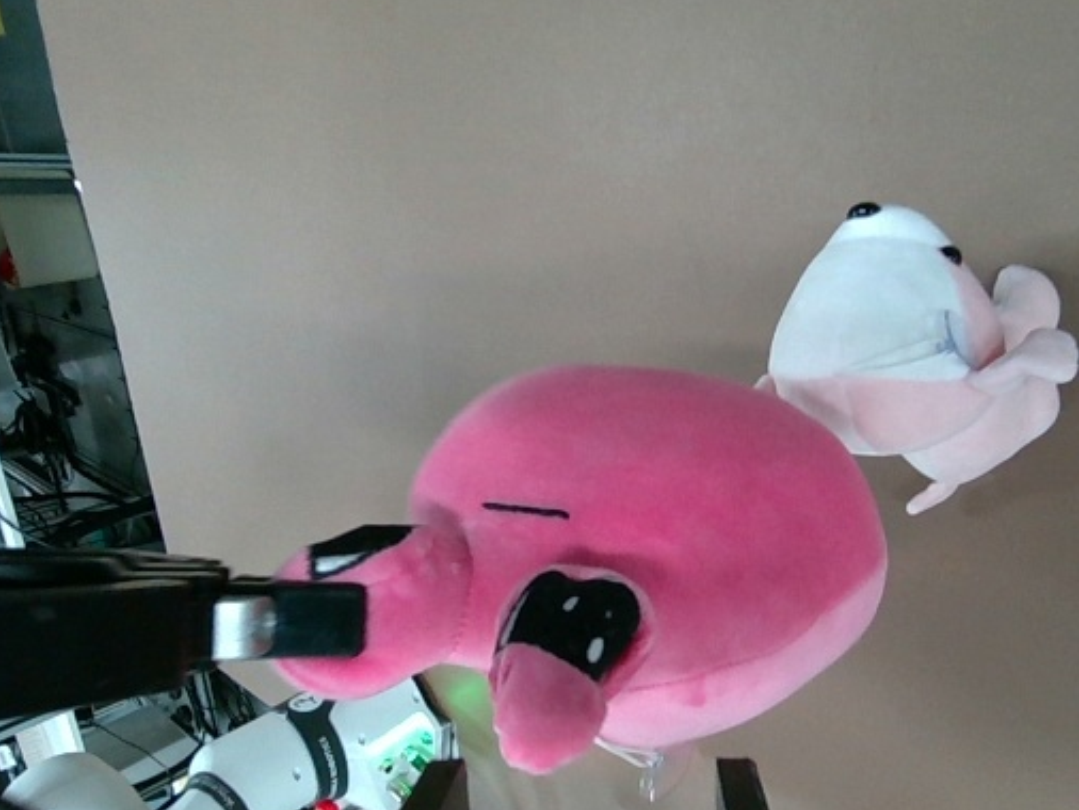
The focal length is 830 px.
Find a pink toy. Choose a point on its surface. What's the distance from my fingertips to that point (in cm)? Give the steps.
Where the fingertips would meet: pixel (588, 798), depth ≈ 16.4 cm
Pink toy: pixel (645, 546), depth ≈ 26.7 cm
Forward = object depth − fingertip depth = 26.7 − 16.4 = 10.3 cm
Right of the fingertips ≈ 1.1 cm
Down from the fingertips ≈ -4.4 cm
Total distance = √(forward² + right² + down²) = √(10.3² + 1.1² + (-4.4)²) = 11.3 cm
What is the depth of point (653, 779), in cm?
74.6
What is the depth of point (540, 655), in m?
0.212
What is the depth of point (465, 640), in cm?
26.7
